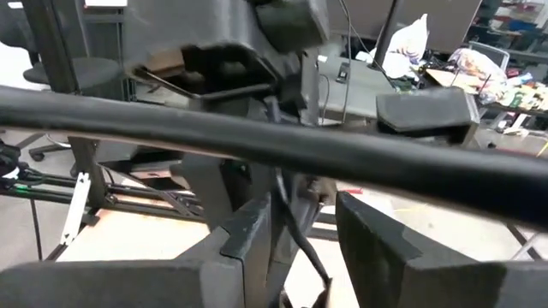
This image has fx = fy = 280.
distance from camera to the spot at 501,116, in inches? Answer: 114.5 inches or so.
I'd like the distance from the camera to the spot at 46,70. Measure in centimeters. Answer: It's 48.7 centimeters away.
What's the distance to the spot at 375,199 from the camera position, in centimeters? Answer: Approximately 82.7 centimeters.
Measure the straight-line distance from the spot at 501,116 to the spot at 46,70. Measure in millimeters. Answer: Close to 3686 millimeters.
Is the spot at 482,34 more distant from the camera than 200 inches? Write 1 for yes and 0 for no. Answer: 0
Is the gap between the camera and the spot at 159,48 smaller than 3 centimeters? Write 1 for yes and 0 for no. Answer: 0
